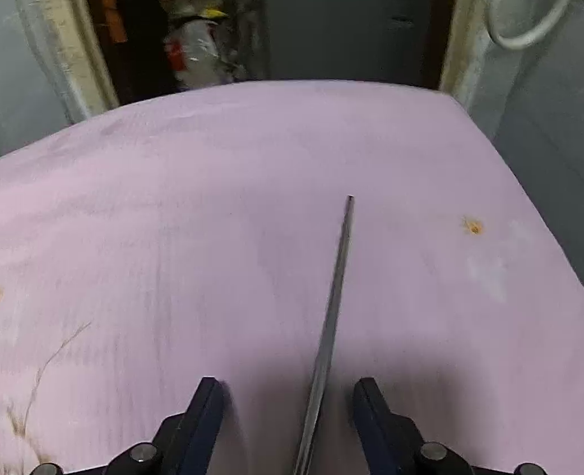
### Looking at this photo, what's the depth of the pink cloth at (181, 222), in millimeters?
165

### Compare the long thin dark metal utensil at (318, 390) with point (293, 158): which one is closer to the camera?
long thin dark metal utensil at (318, 390)

### What distance is point (250, 262) from the camera at, in millimeters?
152

### So how far away from us is point (116, 446) in this picture, in millimeters?
102

### Length of the straight line joining the pink cloth at (181, 222) and the long thin dark metal utensil at (318, 390), in millimeters?
102

### Estimate the distance that separates point (215, 467) and point (250, 262). Give it in millimeters.
87

### From the camera, how far is point (468, 292), in millimeters?
142

### how far away is point (389, 105) from the camera in this shot
Give it in millimeters.
232

